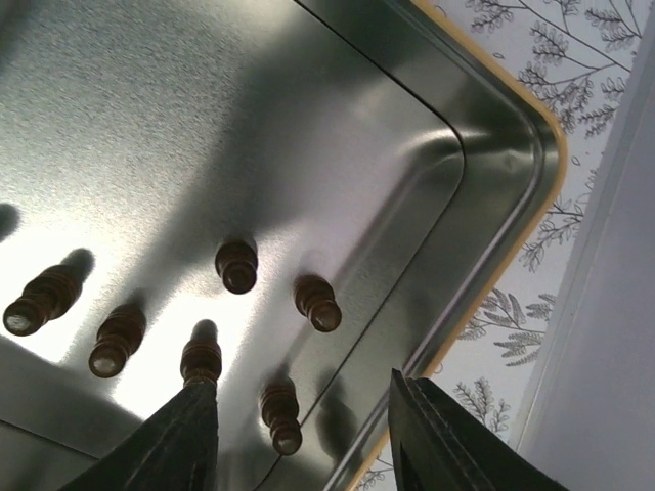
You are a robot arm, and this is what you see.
Q: In terms of distance to the camera, which is greater: the spot at column 125, row 207 or the spot at column 620, row 144?
A: the spot at column 620, row 144
Q: Does the camera see the spot at column 55, row 91 from a shorter distance than the spot at column 611, row 72?
A: yes
Q: How far would I have to move to get from the spot at column 55, row 91 to the spot at column 597, row 367 in a straight line?
A: about 263mm
Q: Depth estimate for the spot at column 510, row 105, please.
A: about 128mm
